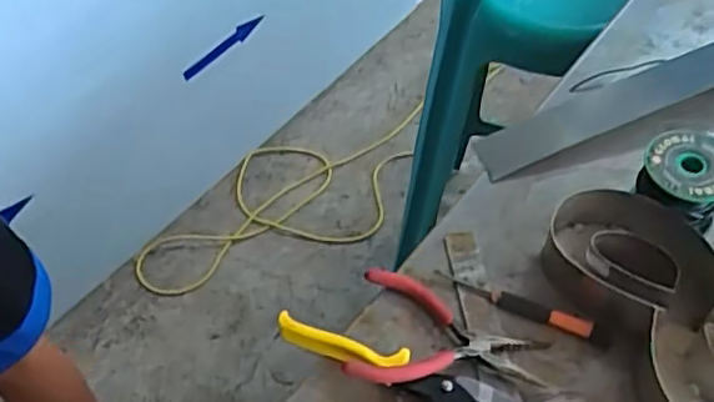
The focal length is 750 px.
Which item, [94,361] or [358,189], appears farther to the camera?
[358,189]

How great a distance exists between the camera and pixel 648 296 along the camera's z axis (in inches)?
21.57

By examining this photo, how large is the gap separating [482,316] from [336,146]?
1.189m

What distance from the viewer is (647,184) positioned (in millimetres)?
629

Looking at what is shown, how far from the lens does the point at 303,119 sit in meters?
1.768

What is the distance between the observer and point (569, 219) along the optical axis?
0.630 m

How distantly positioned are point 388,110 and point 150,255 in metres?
0.649

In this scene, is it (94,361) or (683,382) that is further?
(94,361)

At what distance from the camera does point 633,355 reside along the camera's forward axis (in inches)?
22.24

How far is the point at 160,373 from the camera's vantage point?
136.9 centimetres

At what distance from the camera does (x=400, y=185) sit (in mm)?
1615

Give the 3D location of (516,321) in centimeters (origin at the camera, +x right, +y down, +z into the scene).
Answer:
(12.6, 9.5, 59.1)

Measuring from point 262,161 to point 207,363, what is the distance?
1.515ft

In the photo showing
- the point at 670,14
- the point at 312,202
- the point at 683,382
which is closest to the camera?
the point at 683,382

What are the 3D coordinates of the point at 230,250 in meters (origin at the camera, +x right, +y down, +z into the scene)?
(-0.256, 0.100, 1.510)

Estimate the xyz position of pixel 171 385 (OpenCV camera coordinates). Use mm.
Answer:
(-332, 330, 1339)

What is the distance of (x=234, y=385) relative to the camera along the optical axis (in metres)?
1.356

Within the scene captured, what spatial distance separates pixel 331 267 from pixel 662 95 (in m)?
0.875

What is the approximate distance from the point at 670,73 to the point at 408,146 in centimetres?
98.0

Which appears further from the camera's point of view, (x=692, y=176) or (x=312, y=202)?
(x=312, y=202)

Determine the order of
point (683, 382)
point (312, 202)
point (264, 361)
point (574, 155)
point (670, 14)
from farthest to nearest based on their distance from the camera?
point (312, 202)
point (264, 361)
point (670, 14)
point (574, 155)
point (683, 382)

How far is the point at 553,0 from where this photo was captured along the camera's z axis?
0.929 meters

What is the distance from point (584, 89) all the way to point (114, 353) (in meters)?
1.038
